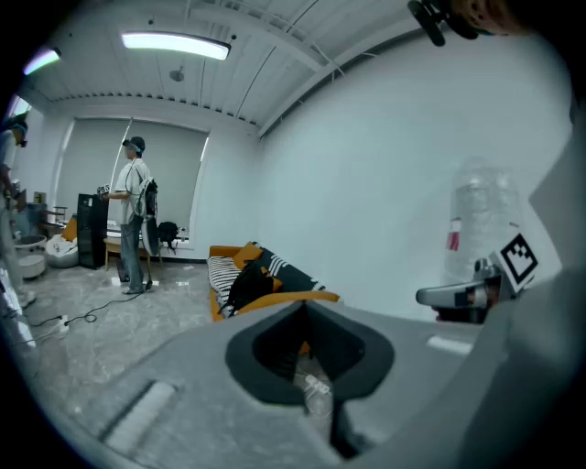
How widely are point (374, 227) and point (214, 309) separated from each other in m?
1.222

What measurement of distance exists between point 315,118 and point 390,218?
1.429m

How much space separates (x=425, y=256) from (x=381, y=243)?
0.774 feet

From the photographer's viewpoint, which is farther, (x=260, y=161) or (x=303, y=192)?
(x=260, y=161)

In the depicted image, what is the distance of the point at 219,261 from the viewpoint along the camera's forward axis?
67.76 inches

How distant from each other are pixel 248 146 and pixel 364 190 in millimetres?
2720

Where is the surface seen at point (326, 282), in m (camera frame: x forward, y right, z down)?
(0.963, 0.209, 0.358)

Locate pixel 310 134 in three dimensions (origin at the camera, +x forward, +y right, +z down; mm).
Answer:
(1342, 146, -1103)

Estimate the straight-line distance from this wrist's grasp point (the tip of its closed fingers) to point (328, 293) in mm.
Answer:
757

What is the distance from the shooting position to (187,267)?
80.39 inches

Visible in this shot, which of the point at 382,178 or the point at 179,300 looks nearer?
the point at 382,178

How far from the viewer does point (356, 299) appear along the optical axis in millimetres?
748

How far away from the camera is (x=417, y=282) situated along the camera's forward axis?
503 millimetres

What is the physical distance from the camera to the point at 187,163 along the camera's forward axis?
2.053 meters

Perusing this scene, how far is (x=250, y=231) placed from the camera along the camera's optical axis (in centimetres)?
244.0

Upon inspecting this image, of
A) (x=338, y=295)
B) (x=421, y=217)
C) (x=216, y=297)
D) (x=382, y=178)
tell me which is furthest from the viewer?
(x=216, y=297)

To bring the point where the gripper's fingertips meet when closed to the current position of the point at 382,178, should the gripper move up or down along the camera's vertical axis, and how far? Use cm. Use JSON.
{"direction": "up", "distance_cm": 38.1}

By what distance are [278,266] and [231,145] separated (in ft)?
8.414

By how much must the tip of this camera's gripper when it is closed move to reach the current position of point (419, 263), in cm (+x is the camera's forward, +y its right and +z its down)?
(40.2, 55.8, 8.6)

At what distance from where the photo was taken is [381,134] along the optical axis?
0.714 meters

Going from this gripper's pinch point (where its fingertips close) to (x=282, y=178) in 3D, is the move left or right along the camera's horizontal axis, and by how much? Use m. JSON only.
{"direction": "left", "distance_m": 0.203}

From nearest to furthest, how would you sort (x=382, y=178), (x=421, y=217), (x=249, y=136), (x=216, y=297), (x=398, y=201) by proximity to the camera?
(x=421, y=217)
(x=398, y=201)
(x=382, y=178)
(x=216, y=297)
(x=249, y=136)

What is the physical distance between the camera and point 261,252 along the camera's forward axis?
5.622ft

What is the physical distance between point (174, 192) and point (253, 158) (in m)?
1.693

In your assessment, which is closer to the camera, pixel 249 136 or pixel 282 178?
pixel 282 178

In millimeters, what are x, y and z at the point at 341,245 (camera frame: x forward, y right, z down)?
(903, 298, 85)

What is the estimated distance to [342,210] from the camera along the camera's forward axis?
93.3 centimetres
